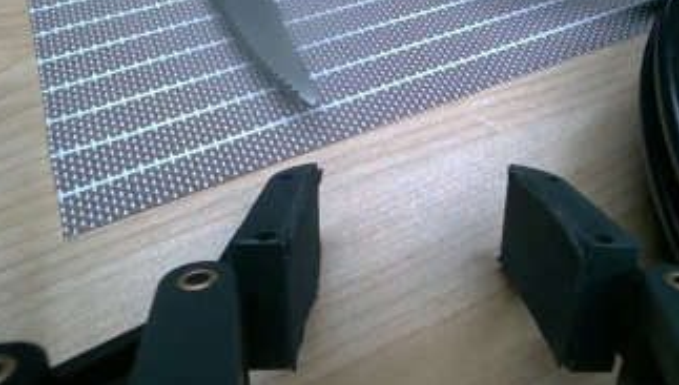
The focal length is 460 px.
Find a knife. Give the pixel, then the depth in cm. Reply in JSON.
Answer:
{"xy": [249, 11], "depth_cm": 14.2}

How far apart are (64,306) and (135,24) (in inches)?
3.59

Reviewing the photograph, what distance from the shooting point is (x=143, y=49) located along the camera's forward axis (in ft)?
0.469

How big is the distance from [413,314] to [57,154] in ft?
0.329

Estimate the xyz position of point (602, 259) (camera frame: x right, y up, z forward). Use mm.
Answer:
(38, -10, 64)

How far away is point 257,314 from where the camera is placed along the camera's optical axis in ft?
0.238

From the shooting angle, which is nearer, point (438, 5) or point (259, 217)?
point (259, 217)

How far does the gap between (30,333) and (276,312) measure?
2.51 inches

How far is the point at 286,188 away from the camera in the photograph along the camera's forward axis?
86 mm

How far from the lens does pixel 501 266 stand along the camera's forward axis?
0.107m

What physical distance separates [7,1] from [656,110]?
0.194 m

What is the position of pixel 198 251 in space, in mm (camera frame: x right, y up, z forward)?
(-33, -14, 110)

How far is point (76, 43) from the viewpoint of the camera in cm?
14.5

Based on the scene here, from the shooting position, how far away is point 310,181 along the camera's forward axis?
0.293ft

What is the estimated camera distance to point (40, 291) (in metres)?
0.106

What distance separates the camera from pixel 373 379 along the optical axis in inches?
3.76

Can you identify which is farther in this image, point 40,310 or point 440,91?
point 440,91

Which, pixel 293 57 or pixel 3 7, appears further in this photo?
pixel 3 7
